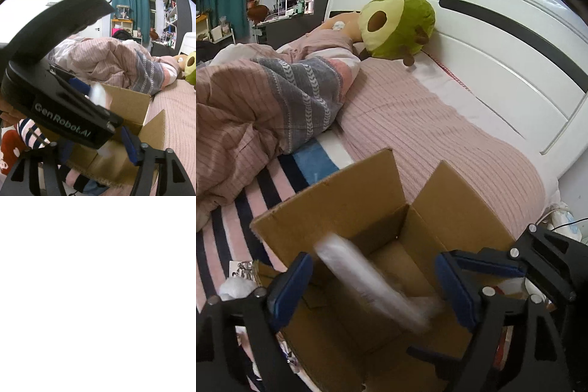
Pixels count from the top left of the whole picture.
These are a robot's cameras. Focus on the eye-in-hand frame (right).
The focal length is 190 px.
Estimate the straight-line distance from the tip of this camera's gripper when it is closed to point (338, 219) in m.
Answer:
0.056

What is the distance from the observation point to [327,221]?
160mm

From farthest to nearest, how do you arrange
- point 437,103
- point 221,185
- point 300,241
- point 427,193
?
1. point 437,103
2. point 221,185
3. point 427,193
4. point 300,241

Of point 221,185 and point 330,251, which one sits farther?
point 221,185

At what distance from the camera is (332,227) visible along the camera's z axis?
0.540ft

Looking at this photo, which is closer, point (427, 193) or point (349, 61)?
point (427, 193)

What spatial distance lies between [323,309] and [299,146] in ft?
1.086

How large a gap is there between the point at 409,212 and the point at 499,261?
13.3 centimetres

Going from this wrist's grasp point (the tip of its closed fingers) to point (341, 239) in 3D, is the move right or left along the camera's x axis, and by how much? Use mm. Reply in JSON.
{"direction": "left", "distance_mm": 35}

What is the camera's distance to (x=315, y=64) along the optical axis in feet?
0.888

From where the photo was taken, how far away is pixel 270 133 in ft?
1.014

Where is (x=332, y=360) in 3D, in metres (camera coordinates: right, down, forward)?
(-0.046, 0.140, 0.104)

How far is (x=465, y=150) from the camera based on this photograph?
0.316 metres

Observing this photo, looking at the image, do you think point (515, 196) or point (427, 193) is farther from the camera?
point (515, 196)

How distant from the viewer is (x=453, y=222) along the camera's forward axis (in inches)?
6.94

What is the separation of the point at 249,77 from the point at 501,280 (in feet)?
1.407

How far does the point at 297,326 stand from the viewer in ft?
0.315

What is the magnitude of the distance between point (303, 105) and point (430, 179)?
10.92 inches

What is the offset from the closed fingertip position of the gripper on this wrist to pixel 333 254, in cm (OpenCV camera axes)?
(-3.9, 1.2, 2.5)

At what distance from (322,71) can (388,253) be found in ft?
1.170

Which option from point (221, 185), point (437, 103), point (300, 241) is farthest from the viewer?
point (437, 103)

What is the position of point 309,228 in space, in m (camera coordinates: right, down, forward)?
(-0.072, 0.028, 0.150)

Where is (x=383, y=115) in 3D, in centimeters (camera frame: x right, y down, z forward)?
(-1.5, -16.8, 36.2)

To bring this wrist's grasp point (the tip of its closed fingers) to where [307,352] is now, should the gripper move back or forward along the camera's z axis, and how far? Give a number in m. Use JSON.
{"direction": "back", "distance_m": 0.047}

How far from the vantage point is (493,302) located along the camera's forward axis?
6.4 cm

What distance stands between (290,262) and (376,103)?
36.7 cm

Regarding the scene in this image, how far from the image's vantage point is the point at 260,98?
0.227m
